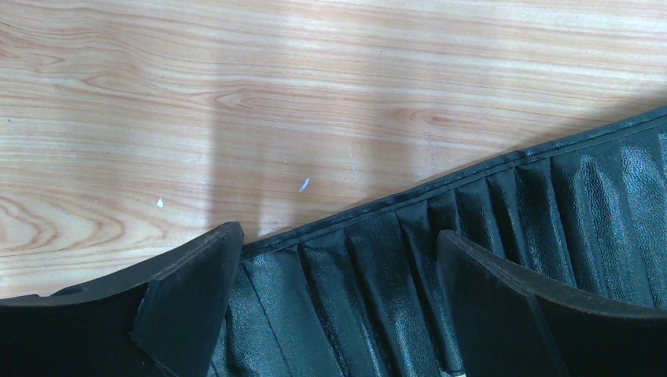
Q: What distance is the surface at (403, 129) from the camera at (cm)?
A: 14.9cm
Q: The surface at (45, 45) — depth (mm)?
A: 137mm
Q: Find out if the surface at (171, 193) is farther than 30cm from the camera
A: No
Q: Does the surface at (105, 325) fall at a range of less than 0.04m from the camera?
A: No
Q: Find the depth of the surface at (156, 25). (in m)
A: 0.137m
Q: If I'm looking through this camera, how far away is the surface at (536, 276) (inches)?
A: 3.6in
